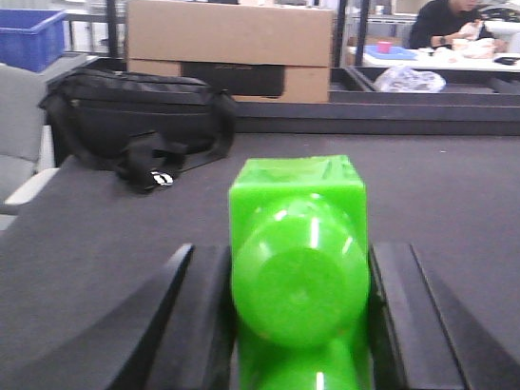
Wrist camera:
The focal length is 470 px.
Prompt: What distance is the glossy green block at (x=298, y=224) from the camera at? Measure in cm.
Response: Approximately 9.2 cm.

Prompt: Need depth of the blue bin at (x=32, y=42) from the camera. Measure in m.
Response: The depth is 1.461 m.

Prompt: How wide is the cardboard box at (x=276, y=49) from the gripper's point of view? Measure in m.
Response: Around 0.160 m, I'd say.

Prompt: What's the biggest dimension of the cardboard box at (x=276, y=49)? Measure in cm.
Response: It's 43.8 cm long.

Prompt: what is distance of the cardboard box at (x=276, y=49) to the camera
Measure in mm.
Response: Somewhere near 1041 mm.

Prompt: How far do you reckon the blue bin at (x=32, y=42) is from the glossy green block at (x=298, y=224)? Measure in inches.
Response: 63.7 in

